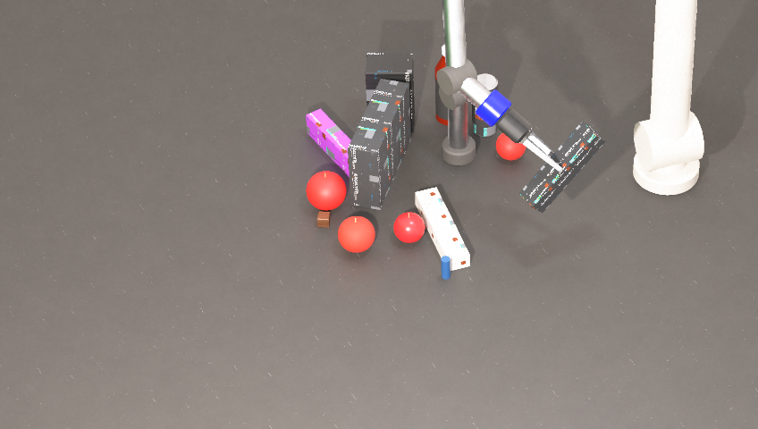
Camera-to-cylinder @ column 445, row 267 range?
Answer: around 3.84 metres
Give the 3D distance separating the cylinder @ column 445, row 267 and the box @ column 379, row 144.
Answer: around 0.28 metres
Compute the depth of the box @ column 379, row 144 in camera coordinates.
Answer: around 3.91 metres
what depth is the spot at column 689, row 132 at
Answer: around 3.95 metres
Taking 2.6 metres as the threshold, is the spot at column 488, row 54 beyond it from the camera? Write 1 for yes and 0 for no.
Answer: 1
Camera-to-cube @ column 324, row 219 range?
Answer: around 3.96 metres
